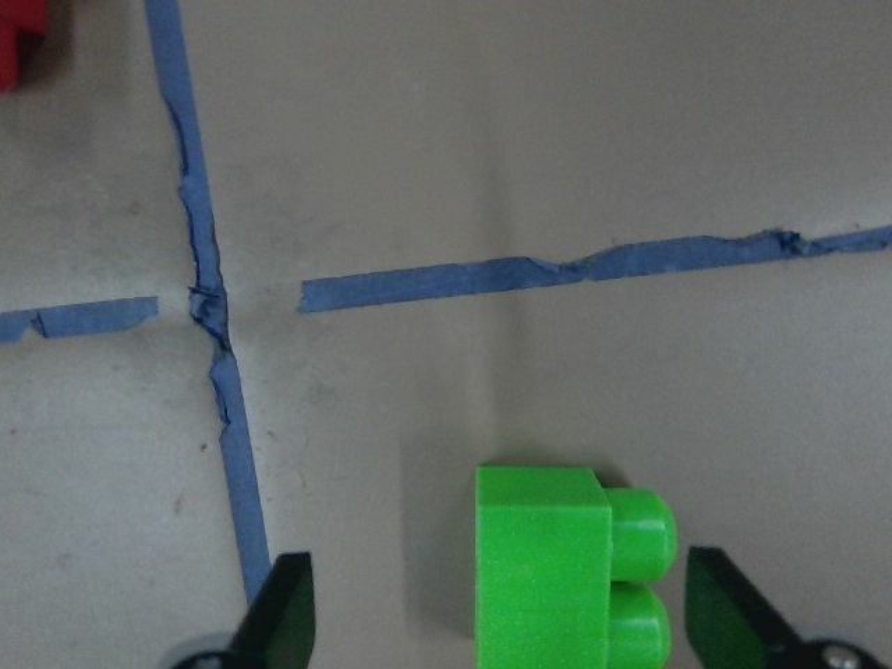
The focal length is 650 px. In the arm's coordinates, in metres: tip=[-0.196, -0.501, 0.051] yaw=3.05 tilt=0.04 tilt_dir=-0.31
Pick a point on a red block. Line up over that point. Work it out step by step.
Red block: pixel (14, 34)
Spot straight below the gripper: (494, 535)
Offset right in the picture ≈ -0.133 m
Offset up in the picture ≈ 0.142 m
Picture right, in the arm's axes = (cos(yaw), sin(yaw)) = (cos(3.05), sin(3.05)) = (-0.996, 0.091)
Picture up, in the arm's axes = (-sin(yaw), cos(yaw)) = (-0.091, -0.996)
Move = offset right × picture right + offset up × picture up = -0.133 × (-0.996, 0.091) + 0.142 × (-0.091, -0.996) = (0.120, -0.154) m
Target = tip + move = (-0.196, -0.501) + (0.120, -0.154) = (-0.076, -0.655) m
Length of the move = √(0.120² + (-0.154)²) = 0.195 m
Lined up before the move (within 0.02 m)? 0.195 ≥ 0.02, so no
